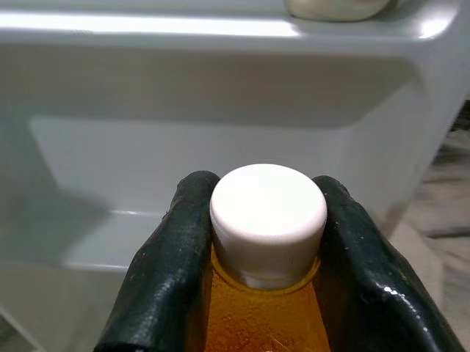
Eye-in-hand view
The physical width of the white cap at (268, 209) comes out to 0.025 metres.
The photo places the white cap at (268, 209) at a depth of 0.070 metres.
